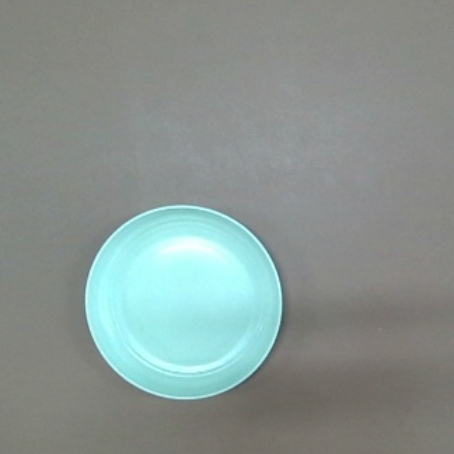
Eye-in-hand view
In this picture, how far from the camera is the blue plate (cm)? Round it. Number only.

57

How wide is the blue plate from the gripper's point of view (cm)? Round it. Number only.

20

